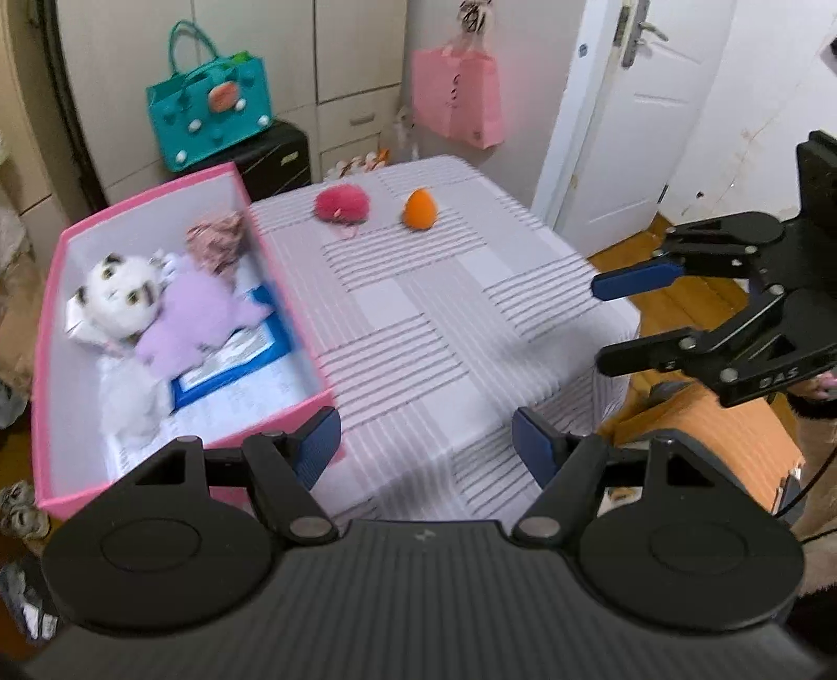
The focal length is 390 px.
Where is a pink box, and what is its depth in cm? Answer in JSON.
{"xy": [253, 371], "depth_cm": 31.3}
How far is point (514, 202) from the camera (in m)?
0.53
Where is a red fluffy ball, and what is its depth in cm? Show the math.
Location: (343, 205)
Edge pixels: (313, 200), (370, 207)
Apparent span = sqrt((370 - 313)**2 + (207 - 200)**2) = 57 px
Actual span ~ 6.8 cm
Depth = focal length * actual span / apparent span = 390 * 6.8 / 57 = 46.5 cm
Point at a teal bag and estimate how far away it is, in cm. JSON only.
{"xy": [210, 105], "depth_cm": 67.8}
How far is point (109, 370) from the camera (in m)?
0.29
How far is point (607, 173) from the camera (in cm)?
109.0
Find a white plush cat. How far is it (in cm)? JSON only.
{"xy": [118, 293], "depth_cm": 23.7}
